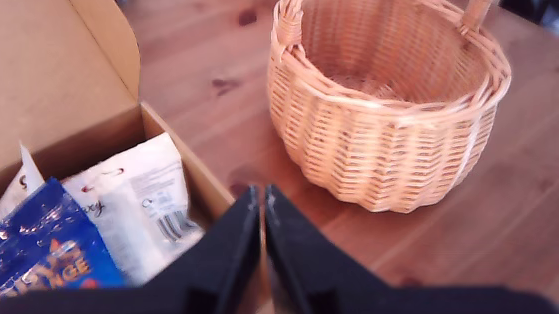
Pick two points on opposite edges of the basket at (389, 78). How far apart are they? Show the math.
Real size ~ 18.3 cm
Edge pixels: (273, 28), (490, 35)
Size in the image = sqrt((490 - 273)**2 + (35 - 28)**2) = 217 px
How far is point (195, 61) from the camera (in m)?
0.519
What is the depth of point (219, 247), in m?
0.094
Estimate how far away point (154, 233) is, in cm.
32.2
